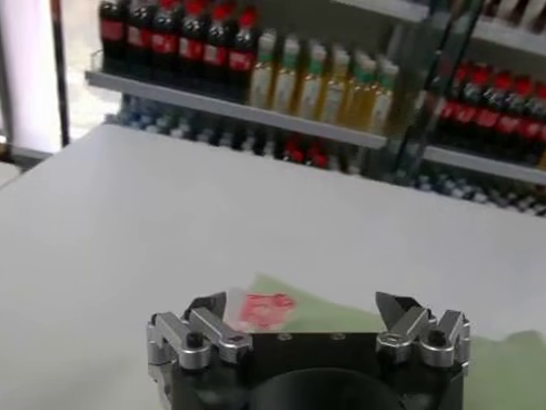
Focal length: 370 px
Query: closer one? point (268, 62) / the green fabric at (526, 373)
Reply in plain English.
Result: The green fabric at (526, 373) is nearer the lens.
Query: closer one? point (378, 86) / point (47, 110)
Reply in plain English.
Result: Point (378, 86) is nearer the lens.
Query: closer one? point (489, 223) / point (76, 299)
Reply in plain English.
Result: Point (76, 299) is nearer the lens.
Query: closer one? point (41, 84) / point (510, 184)
Reply in plain English.
Result: Point (510, 184) is nearer the lens.
Query: If you stretched a string from point (268, 62) straight to the green fabric at (526, 373), how long would it be? Reply in plain English.
Result: It's about 37.2 in.
